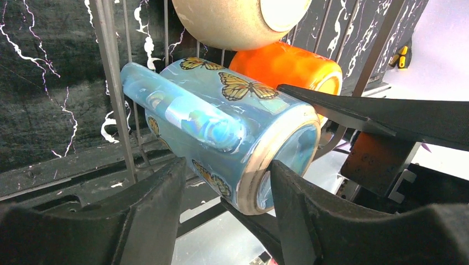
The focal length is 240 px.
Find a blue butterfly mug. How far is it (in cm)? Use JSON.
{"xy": [221, 121], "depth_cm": 12.3}
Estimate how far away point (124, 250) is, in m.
0.063
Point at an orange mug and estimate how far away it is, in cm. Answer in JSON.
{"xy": [287, 61], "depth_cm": 18.8}
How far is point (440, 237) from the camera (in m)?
0.032
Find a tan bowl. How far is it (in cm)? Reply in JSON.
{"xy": [232, 22], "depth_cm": 15.1}
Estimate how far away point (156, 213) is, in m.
0.090
